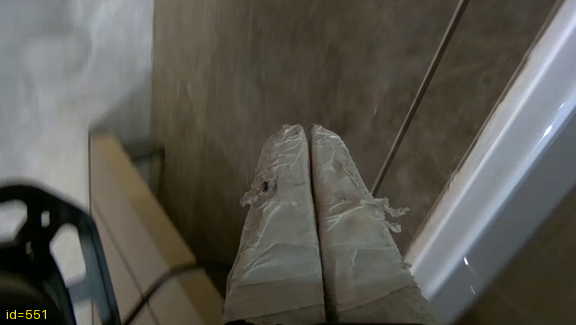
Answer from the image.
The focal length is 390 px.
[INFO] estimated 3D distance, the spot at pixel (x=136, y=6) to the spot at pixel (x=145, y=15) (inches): 1.0
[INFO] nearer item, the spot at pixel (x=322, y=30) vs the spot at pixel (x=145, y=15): spot at pixel (x=322, y=30)
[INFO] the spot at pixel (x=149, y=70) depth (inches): 29.7
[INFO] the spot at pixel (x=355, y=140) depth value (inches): 16.5
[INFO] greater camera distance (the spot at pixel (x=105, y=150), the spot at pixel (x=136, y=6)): spot at pixel (x=105, y=150)
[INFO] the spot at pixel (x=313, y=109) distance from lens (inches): 17.9
